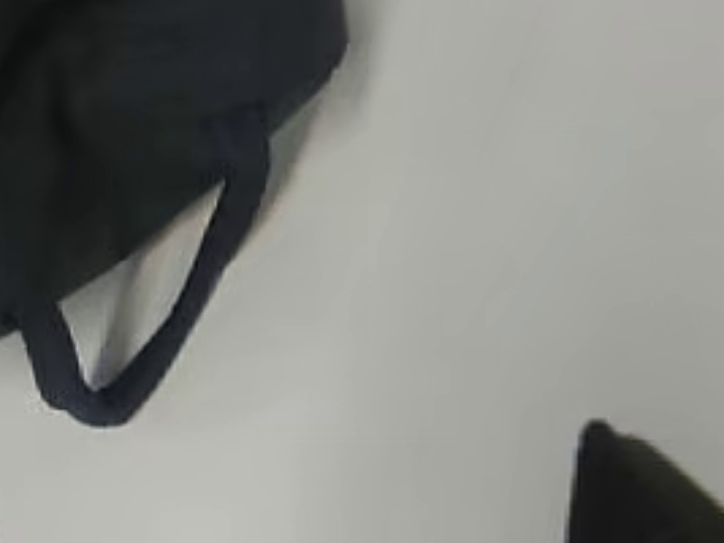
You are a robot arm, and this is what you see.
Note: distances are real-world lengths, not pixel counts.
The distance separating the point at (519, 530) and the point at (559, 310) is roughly three inches.
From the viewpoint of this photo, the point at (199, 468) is nineteen inches away.
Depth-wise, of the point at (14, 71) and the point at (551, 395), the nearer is the point at (14, 71).
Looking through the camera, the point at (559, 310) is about twenty inches away.
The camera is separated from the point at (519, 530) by nineteen inches.
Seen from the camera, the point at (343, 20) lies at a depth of eighteen inches.
